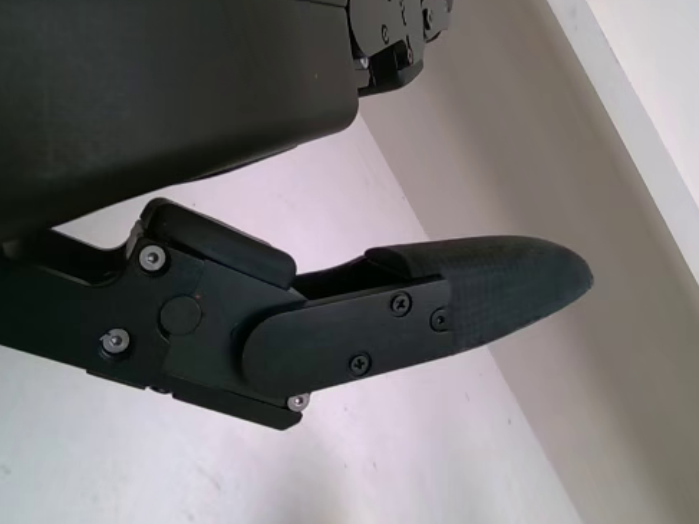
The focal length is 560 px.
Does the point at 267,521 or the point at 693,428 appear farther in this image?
the point at 693,428

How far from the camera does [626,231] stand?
50.2cm

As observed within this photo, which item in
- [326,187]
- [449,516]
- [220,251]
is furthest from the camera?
[326,187]

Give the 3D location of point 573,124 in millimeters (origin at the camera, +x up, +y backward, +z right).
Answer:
(122, -508, 197)

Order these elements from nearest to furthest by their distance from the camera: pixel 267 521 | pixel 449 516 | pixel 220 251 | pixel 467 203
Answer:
pixel 220 251
pixel 267 521
pixel 449 516
pixel 467 203

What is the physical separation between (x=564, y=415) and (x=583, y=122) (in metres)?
0.26

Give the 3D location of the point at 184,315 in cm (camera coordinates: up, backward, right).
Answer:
(-0.7, -7.7, -2.3)

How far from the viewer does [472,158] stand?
53.5 cm

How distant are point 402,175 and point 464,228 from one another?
0.08 meters

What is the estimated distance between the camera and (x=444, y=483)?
12.49 inches

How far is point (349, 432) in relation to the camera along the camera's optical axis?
26.4 centimetres

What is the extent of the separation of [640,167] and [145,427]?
0.46 metres

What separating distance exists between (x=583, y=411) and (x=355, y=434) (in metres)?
0.32

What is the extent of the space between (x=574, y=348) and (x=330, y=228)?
0.868 feet

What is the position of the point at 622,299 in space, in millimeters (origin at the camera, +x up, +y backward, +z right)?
(-32, -504, 235)

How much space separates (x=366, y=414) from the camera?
28.4cm

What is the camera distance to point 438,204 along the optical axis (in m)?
0.55

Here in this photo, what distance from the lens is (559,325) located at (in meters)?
0.52

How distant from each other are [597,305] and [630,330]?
1.34 inches

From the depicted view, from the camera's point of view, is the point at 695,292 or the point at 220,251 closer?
the point at 220,251

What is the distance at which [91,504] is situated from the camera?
0.15 m

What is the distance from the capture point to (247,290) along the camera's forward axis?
0.263 ft

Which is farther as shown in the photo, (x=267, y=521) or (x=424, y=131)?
(x=424, y=131)
